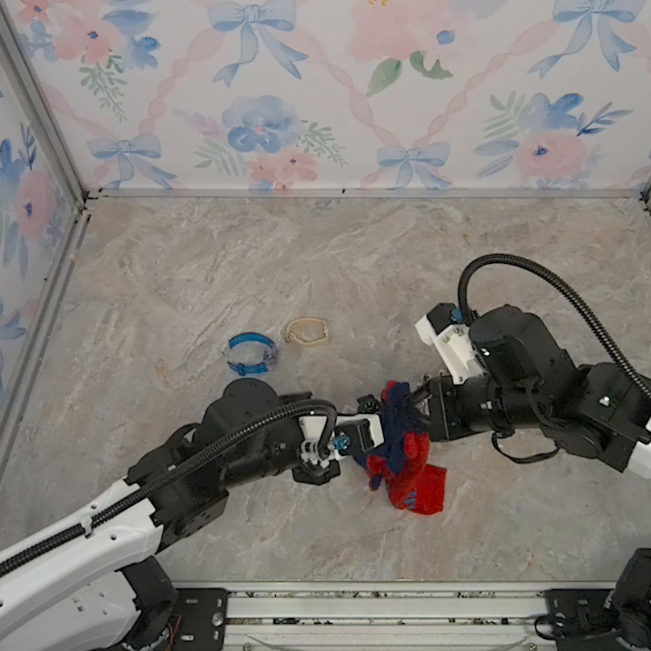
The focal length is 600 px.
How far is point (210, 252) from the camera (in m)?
1.140
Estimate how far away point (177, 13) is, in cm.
97.4
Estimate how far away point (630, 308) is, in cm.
106.8
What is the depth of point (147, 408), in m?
0.942
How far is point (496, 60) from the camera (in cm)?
104.7
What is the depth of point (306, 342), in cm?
101.2
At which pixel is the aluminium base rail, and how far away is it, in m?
(281, 625), 0.767 m
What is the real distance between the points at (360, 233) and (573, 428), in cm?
69.2
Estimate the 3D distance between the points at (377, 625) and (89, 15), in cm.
99.1
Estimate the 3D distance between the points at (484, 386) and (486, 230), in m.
0.599
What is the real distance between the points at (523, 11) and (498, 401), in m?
0.675
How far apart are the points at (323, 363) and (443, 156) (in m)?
0.495
